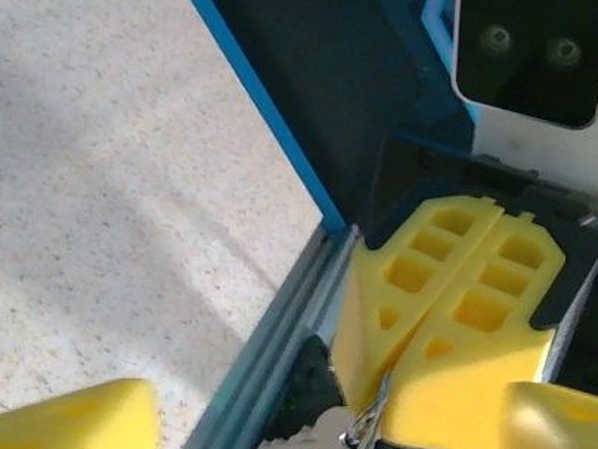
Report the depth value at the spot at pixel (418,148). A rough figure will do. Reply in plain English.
About 18 centimeters from the camera.

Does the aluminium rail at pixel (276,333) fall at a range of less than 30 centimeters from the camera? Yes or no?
no

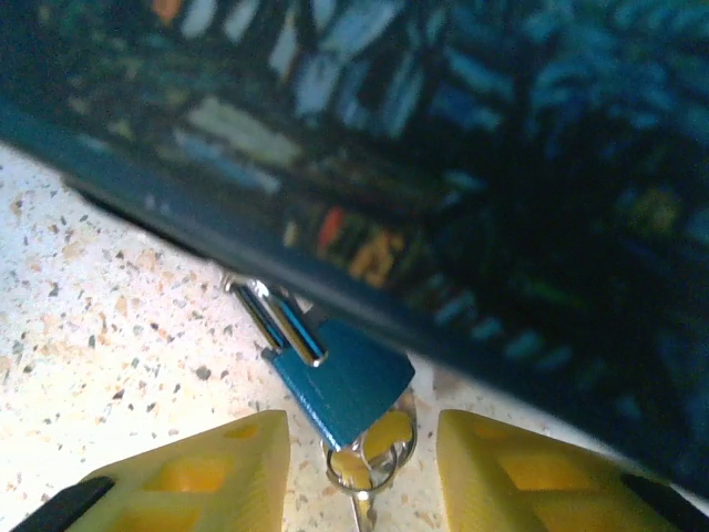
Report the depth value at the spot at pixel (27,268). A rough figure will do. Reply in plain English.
About 11 centimeters from the camera.

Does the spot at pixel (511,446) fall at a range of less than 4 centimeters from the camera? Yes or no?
no

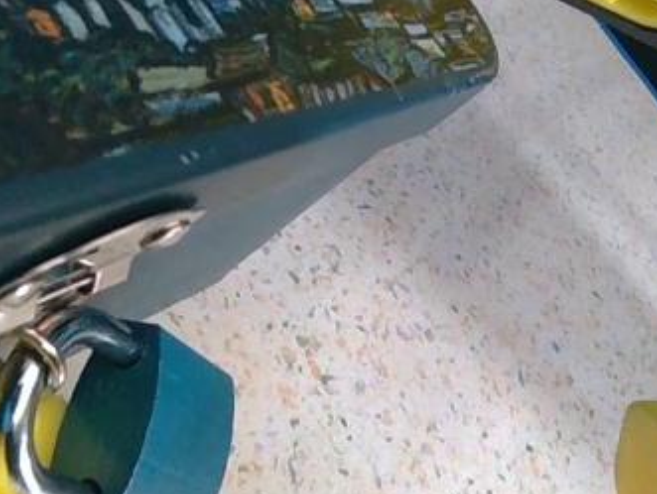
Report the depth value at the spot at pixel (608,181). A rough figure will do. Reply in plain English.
About 36 centimeters from the camera.

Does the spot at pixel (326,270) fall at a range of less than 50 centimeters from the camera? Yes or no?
yes

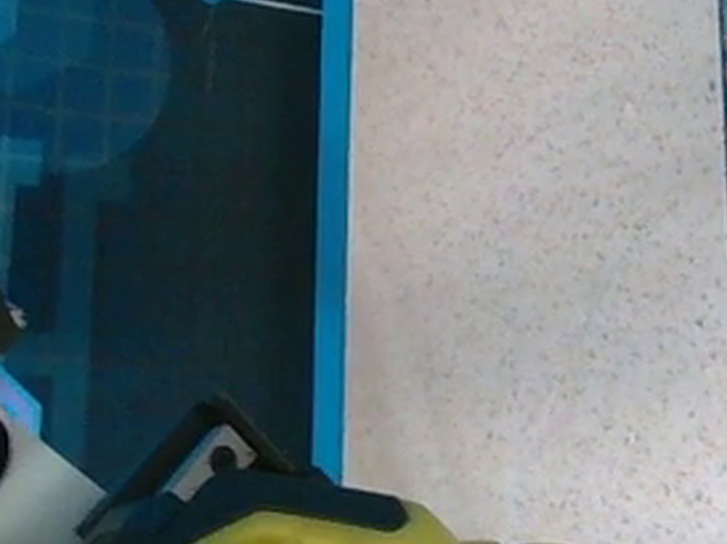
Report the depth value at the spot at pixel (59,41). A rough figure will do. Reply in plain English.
About 81 centimeters from the camera.

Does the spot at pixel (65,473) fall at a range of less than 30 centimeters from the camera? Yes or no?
yes

